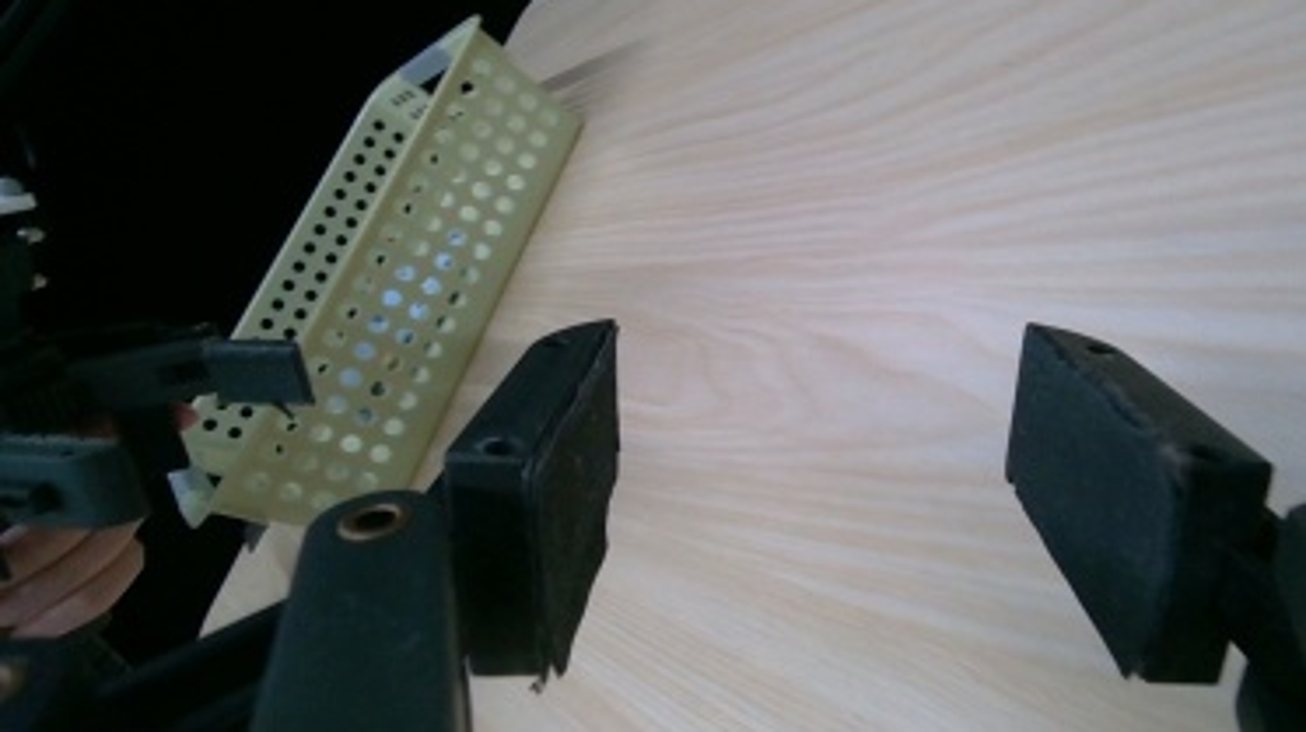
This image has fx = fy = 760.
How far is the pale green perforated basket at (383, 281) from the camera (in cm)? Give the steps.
Physical span ≈ 27.1 cm
Opposite edges: (262, 520), (507, 55)
Apparent span = √((507 − 262)² + (520 − 55)²) = 526 px
Depth = focal length × physical span ÷ apparent span = 760 × 27.1 ÷ 526 = 39.2 cm
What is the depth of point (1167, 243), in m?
0.171
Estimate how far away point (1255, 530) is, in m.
0.068
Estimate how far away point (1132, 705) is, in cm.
13.7
